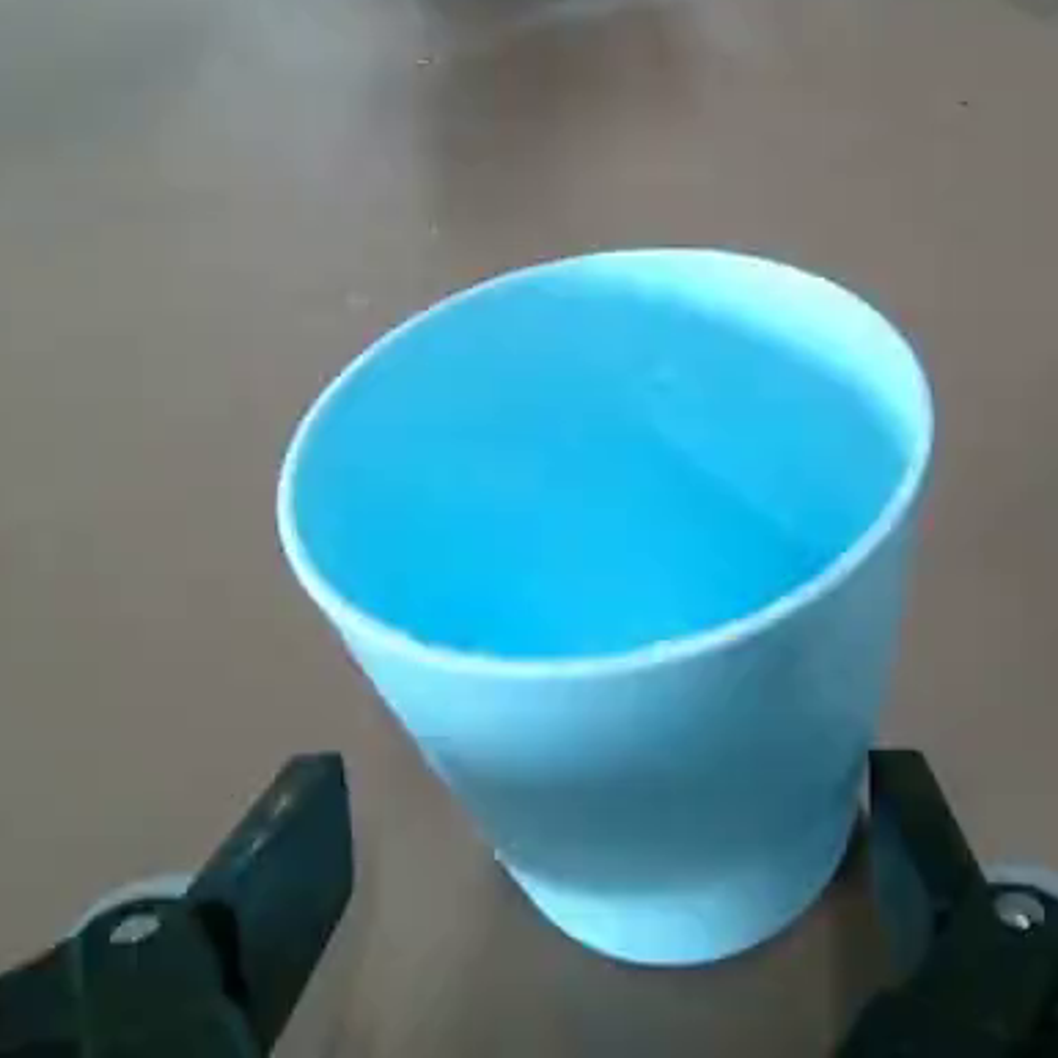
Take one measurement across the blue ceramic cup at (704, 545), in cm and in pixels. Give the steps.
Actual size ~ 7.3 cm
Endpoints: (422, 748), (924, 387)
Size in the image = sqrt((924 - 422)**2 + (748 - 387)**2) = 618 px
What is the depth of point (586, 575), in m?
0.176
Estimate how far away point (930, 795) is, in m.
0.126
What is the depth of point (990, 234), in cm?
31.1
